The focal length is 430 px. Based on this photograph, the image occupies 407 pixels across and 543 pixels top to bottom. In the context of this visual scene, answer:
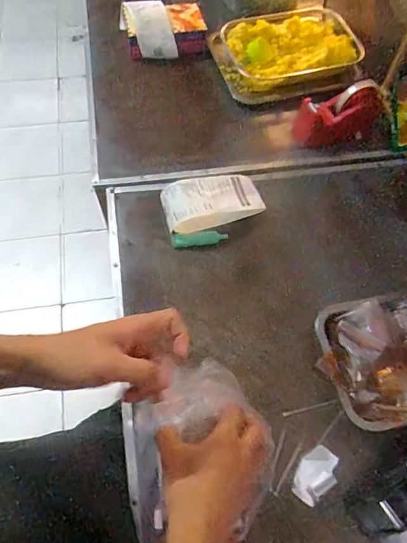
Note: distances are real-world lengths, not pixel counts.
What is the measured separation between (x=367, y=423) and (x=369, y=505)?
0.362 feet

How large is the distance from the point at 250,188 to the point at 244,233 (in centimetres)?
8.4

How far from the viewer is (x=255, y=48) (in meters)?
0.97

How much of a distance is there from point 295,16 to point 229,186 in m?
0.52

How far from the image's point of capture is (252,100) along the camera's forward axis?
96.2 cm

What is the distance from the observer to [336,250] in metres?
0.76

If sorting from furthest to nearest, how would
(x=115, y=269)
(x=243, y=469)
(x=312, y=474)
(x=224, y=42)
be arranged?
(x=224, y=42) > (x=115, y=269) > (x=312, y=474) > (x=243, y=469)

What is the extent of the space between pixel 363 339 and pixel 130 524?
0.44 m

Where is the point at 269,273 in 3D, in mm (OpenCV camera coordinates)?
(114, 4, 752)

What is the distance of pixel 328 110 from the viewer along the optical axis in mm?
870

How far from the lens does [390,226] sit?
0.78m

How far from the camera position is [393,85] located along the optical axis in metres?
0.83

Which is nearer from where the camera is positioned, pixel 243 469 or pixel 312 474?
pixel 243 469

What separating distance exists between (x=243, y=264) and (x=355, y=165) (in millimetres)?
317

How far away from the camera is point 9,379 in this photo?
15.14 inches

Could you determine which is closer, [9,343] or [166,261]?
[9,343]

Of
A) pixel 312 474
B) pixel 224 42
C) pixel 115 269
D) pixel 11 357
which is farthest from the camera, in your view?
pixel 224 42

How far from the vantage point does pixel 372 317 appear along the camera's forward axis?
69.3cm

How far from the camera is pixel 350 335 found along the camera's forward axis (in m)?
0.68

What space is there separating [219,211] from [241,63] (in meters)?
0.41

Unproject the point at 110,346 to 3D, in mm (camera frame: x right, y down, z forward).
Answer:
(-81, 65, 377)

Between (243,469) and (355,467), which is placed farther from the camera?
(355,467)

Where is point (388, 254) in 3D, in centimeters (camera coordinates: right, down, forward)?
(31.7, -3.0, 74.3)
